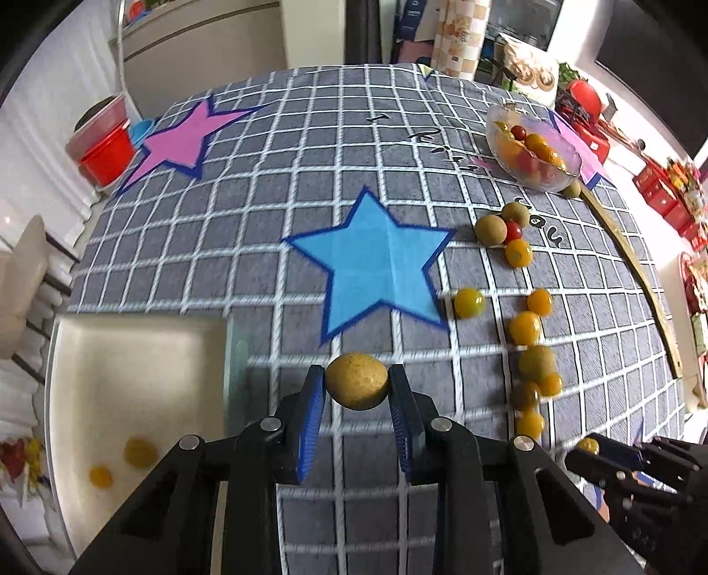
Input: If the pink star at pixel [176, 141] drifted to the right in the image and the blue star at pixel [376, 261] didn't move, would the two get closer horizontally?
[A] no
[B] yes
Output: B
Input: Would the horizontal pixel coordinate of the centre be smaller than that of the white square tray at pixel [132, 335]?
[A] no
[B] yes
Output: A
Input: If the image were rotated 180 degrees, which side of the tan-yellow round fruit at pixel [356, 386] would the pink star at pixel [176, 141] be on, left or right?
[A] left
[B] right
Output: B
